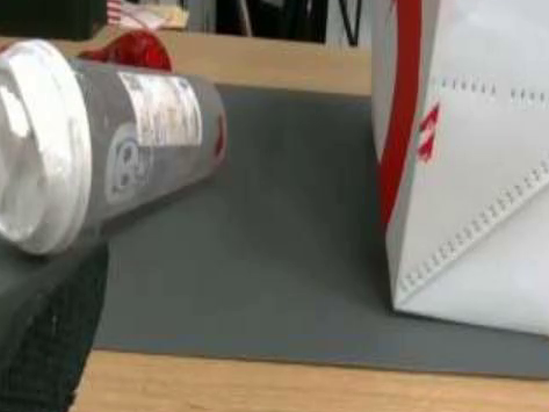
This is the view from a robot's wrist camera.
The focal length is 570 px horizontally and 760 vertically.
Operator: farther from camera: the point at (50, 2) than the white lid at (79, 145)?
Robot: Yes.
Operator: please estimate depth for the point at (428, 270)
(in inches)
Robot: About 11.0 inches.
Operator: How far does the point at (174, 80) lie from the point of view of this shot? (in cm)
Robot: About 38.2 centimeters.
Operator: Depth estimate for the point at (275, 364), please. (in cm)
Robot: About 25.9 centimeters.
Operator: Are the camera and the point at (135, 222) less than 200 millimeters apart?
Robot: No.
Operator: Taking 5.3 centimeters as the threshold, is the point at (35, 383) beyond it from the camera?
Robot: Yes.
